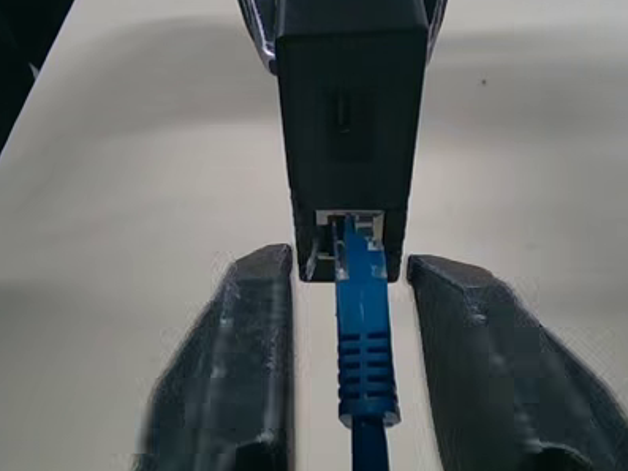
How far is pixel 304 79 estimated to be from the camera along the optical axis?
7.7 centimetres

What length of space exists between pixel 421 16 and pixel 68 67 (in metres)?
0.312

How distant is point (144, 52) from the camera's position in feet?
1.108

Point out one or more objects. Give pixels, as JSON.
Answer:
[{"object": "blue Ethernet cable", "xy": [363, 365]}]

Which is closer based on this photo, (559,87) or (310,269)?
(310,269)

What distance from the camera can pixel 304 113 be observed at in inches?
3.22

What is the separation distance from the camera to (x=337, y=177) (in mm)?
93

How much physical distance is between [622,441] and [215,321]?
4.4cm

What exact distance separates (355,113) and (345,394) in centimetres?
3.8

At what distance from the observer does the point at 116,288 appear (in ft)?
0.840

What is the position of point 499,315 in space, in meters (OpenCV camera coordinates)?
(0.022, 0.010, 0.076)

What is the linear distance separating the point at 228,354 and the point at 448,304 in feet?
0.107

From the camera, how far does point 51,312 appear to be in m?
0.254

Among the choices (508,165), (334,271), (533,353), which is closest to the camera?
(533,353)

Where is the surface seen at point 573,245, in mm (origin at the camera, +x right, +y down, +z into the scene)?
(99, 4, 242)

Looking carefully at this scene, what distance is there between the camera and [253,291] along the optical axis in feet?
0.258

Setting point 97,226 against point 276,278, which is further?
point 97,226

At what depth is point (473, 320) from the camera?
7.7 cm
